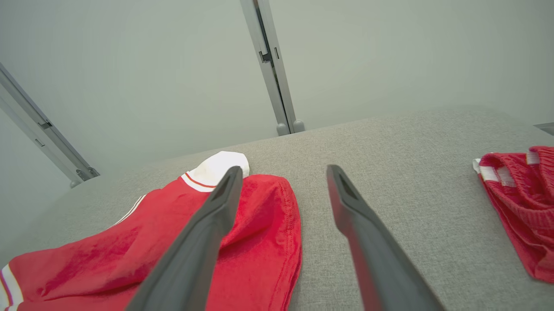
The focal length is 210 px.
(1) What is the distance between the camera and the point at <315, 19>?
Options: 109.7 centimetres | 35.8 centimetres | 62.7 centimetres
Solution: 62.7 centimetres
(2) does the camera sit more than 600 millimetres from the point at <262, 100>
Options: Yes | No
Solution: Yes
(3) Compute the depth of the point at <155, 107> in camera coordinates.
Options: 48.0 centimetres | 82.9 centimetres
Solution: 82.9 centimetres
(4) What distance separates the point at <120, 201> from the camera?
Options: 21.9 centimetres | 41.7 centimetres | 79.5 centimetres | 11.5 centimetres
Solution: 41.7 centimetres
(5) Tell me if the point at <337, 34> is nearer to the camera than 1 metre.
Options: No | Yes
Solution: Yes
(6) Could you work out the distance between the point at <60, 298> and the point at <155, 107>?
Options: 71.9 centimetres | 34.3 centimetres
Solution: 71.9 centimetres
